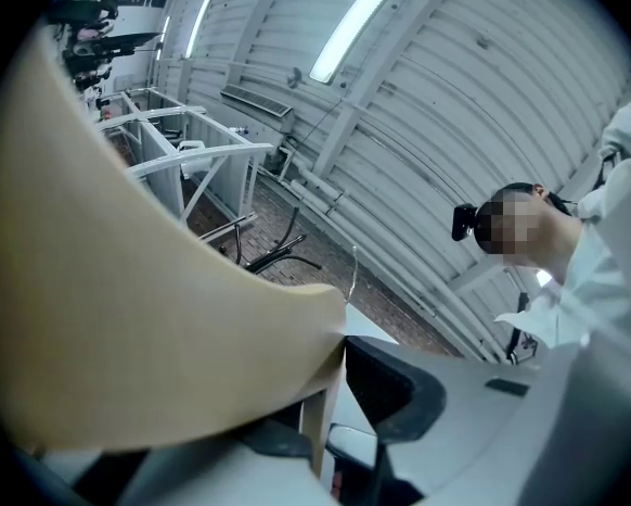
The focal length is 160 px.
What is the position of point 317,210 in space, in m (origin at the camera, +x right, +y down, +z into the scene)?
(0.013, -0.413, 1.543)

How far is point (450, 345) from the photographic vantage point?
142.3 cm

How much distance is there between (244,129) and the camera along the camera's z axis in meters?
1.021

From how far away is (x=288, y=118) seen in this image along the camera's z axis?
143.4cm

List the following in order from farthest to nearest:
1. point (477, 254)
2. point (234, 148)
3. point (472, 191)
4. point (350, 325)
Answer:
point (477, 254) → point (472, 191) → point (234, 148) → point (350, 325)

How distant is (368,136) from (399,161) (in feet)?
1.268

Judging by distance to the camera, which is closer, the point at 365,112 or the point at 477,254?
the point at 365,112

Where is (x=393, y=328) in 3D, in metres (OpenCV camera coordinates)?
(0.682, 0.673, 1.282)

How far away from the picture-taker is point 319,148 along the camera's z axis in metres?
1.645

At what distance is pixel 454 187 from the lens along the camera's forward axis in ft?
3.611

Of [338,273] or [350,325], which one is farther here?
[338,273]

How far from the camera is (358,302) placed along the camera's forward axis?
51.80 inches

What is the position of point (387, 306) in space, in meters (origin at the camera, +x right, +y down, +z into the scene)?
(0.679, 0.511, 1.418)

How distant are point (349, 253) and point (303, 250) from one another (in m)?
0.522

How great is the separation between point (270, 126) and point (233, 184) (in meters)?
0.969

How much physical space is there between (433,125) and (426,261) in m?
1.338

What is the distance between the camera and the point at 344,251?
1.652 m

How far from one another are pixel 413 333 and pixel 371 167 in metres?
1.697

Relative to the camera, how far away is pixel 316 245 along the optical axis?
152.9cm

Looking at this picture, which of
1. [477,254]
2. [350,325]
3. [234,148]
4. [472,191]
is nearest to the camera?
[350,325]

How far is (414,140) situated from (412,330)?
5.810 feet

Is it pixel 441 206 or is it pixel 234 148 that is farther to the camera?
pixel 441 206

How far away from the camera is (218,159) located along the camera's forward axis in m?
0.712
